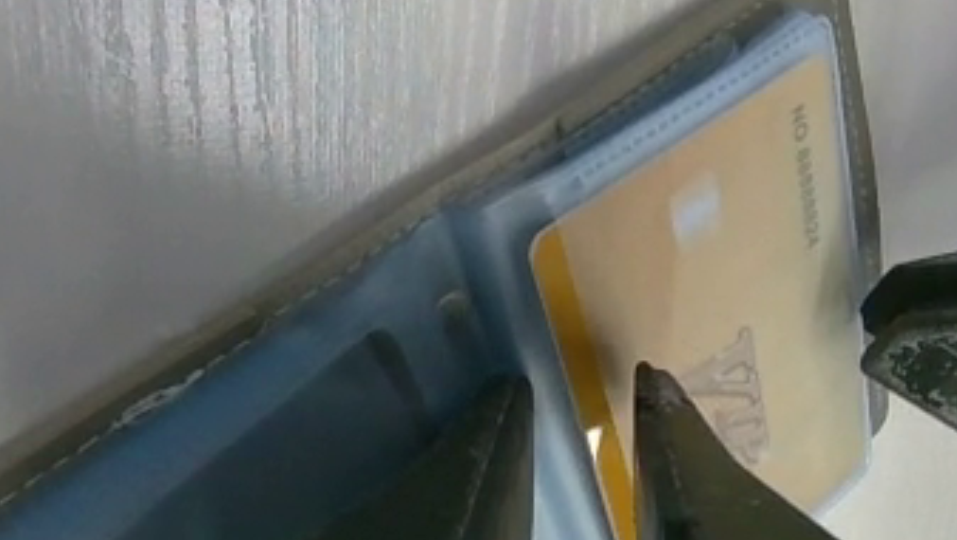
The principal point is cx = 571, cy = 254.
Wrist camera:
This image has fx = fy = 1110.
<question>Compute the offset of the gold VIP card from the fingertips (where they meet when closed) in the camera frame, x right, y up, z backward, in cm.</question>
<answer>[1.8, 1.7, -1.1]</answer>
